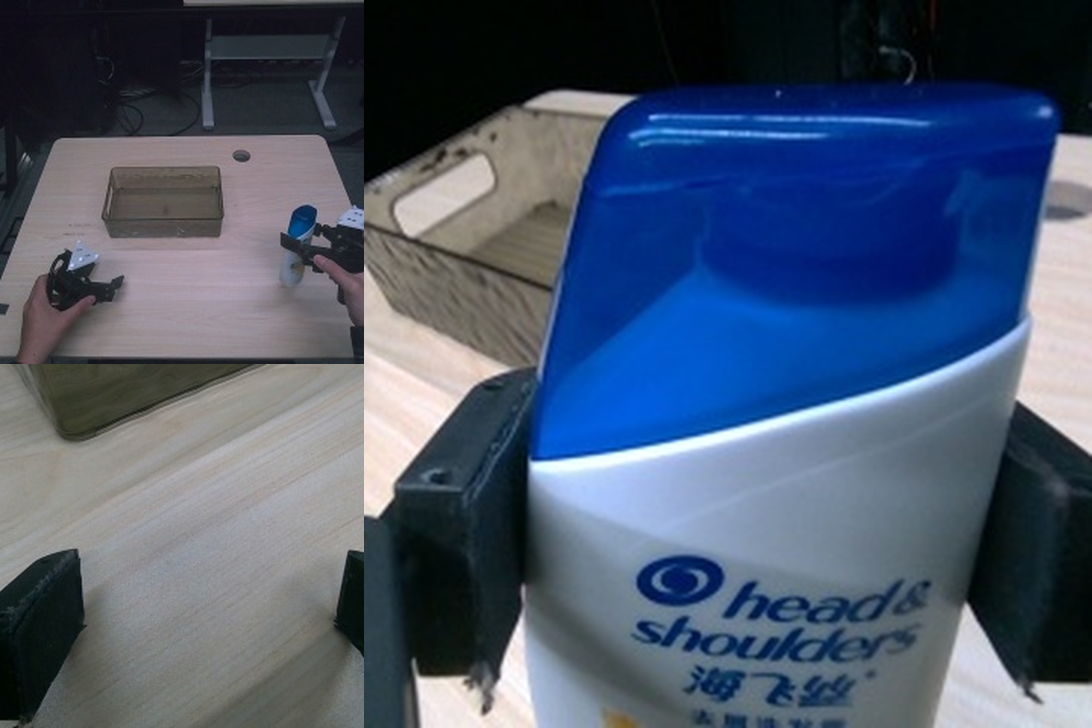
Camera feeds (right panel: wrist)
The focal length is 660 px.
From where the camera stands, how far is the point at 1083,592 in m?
0.073

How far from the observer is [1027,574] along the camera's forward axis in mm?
76

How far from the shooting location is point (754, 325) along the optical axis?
2.54 inches

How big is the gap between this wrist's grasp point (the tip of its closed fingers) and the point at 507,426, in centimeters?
4.2

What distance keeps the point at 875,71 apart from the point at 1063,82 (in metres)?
0.420

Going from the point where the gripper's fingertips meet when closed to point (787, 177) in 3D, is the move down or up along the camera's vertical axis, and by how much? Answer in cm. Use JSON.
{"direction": "up", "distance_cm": 2.5}

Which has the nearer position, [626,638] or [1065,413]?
[626,638]

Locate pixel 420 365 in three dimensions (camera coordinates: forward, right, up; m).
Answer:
(0.375, -0.183, -0.001)

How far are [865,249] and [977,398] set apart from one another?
0.066 feet

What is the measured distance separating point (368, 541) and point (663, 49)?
1.502m

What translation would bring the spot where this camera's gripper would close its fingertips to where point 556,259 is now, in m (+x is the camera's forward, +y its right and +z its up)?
(0.322, -0.114, 0.079)

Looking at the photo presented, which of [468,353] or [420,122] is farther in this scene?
[420,122]

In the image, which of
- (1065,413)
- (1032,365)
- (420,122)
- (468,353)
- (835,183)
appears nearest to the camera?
(835,183)

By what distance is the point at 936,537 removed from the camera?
75mm

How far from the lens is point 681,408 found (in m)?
0.067

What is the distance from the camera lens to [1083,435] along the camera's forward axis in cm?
27.1

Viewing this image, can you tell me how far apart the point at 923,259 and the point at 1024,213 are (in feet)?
0.034

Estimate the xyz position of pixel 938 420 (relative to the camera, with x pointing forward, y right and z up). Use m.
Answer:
(0.068, 0.021, -0.006)

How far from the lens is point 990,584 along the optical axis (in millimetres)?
84

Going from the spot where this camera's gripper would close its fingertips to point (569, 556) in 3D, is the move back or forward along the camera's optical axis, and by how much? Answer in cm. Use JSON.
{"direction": "back", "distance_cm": 3.7}

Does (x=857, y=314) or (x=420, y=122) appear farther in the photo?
(x=420, y=122)

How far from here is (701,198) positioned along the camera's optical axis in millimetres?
61

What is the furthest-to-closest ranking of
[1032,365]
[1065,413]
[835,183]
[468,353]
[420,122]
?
[420,122] → [468,353] → [1032,365] → [1065,413] → [835,183]

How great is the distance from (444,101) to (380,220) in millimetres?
867

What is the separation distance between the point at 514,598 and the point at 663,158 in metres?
0.055

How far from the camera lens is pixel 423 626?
0.224 feet

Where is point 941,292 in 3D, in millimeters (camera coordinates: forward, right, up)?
(65, 20, 7)
